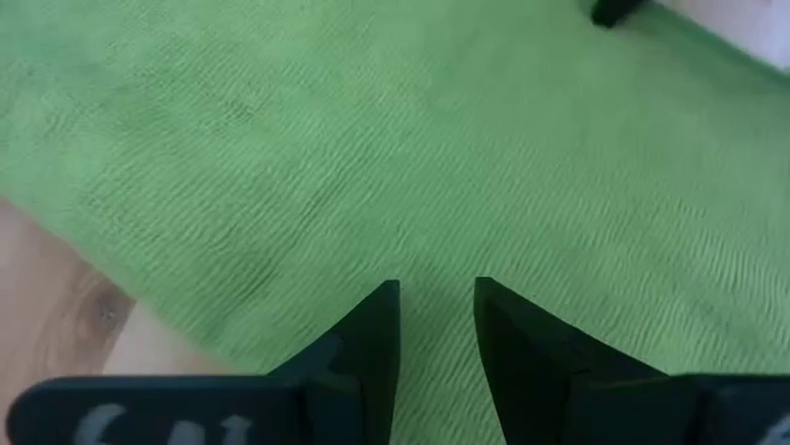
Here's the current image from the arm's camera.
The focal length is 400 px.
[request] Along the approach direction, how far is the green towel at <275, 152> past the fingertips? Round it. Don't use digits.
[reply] three centimetres
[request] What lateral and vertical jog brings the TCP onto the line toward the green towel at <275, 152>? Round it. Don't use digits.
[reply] left by five centimetres; up by three centimetres
